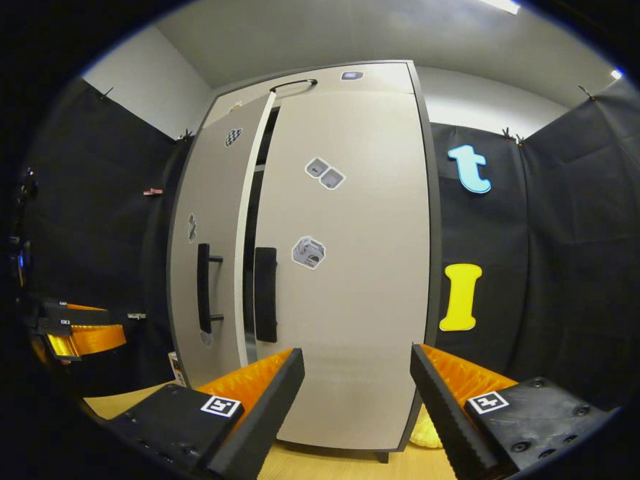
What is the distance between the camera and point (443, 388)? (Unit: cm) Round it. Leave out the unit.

7

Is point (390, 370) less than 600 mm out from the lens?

yep

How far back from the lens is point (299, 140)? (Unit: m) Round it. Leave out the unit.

0.35

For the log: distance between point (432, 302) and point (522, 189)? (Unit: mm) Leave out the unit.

990

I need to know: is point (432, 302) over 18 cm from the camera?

yep

